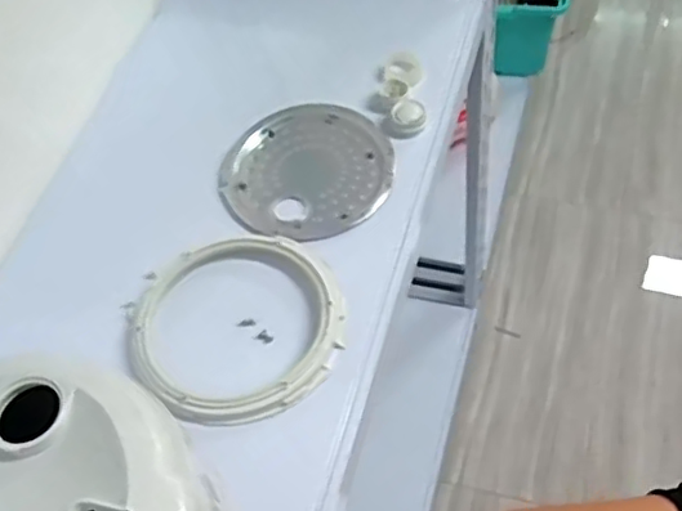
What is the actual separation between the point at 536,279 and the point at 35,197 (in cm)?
132.2

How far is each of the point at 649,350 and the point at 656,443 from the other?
9.55 inches

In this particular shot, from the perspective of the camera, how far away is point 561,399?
64.82 inches

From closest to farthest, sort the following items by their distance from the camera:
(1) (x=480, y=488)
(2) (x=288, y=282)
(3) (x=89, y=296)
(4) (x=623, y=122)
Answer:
(2) (x=288, y=282)
(3) (x=89, y=296)
(1) (x=480, y=488)
(4) (x=623, y=122)

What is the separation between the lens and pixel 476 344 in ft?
5.60

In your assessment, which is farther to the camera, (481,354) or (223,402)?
(481,354)

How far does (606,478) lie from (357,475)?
0.59 m

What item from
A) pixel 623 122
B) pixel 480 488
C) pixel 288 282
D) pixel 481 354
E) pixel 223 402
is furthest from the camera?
pixel 623 122

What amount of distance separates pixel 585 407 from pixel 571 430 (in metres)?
0.07

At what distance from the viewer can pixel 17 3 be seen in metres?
0.81

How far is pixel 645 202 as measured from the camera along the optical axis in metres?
1.98

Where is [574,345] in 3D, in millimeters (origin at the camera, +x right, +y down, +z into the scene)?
(575, 223, 1714)

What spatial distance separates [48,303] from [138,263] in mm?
105

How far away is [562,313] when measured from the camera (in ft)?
5.86

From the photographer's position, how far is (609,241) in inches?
75.18

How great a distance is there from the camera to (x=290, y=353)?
692 mm

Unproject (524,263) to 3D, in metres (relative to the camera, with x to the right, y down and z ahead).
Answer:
(0.482, 0.024, 1.857)

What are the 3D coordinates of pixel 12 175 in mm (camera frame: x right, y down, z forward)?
(-323, -75, 791)

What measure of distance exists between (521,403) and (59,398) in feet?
4.43

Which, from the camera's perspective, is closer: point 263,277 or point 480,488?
point 263,277

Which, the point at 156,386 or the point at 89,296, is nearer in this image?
the point at 156,386

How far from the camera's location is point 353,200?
0.79m

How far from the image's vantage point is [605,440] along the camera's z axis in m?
1.60
